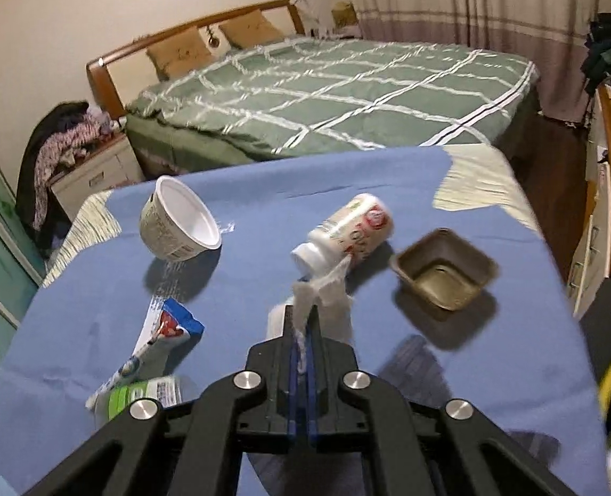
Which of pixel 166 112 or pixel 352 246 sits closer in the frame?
pixel 352 246

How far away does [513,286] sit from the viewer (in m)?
0.237

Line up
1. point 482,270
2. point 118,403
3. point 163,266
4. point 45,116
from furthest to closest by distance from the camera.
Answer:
point 45,116, point 163,266, point 482,270, point 118,403

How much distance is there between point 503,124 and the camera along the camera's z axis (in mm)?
905

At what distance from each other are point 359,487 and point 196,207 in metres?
0.318

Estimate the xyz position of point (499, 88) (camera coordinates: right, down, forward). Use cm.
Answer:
(80.1, -64.2, 105.2)

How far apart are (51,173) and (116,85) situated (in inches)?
30.50

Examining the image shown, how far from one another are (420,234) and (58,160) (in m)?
2.005

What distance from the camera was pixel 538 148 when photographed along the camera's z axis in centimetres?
183.5

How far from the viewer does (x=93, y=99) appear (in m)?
1.754

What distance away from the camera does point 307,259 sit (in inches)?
10.18

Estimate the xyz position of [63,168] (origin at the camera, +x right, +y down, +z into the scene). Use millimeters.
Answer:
(-1431, -455, 1509)

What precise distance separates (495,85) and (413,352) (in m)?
1.341

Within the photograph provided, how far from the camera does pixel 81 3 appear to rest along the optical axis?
1347mm

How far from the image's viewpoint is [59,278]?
0.359m

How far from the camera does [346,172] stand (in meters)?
0.378

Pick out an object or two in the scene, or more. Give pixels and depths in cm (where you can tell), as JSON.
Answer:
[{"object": "blue counter", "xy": [89, 324], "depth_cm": 29.0}, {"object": "white tissue", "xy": [320, 295]}]

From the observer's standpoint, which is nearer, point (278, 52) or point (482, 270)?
point (482, 270)
